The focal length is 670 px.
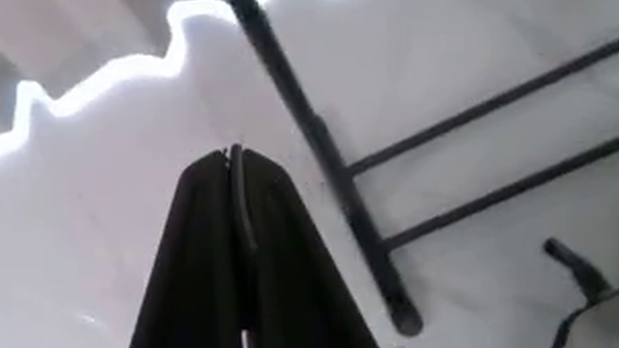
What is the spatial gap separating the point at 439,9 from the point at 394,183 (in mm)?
328

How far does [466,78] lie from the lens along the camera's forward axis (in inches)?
46.06

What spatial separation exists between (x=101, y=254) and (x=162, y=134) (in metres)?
0.250

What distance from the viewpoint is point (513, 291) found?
3.349 ft

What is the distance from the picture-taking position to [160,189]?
117.3cm

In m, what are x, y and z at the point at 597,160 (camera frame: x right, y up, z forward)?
(0.414, 0.018, 1.086)

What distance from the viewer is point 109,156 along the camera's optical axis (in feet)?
3.996

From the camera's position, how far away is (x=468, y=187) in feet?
3.604

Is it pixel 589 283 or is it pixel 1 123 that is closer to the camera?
pixel 589 283

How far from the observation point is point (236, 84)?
123.2 cm

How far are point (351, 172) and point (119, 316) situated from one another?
0.459 meters

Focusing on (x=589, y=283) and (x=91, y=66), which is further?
(x=91, y=66)

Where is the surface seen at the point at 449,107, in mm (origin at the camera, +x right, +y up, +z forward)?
(221, 106, 1156)

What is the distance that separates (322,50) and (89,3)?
1.382ft

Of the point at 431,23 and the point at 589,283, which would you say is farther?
the point at 431,23

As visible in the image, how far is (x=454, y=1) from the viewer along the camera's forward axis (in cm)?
122.4

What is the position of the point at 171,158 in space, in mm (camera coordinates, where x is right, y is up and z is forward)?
(-250, 27, 1194)

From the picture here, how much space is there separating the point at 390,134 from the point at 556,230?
0.937ft

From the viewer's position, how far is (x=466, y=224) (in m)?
1.072

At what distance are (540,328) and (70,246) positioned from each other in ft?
2.514

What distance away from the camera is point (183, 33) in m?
1.278
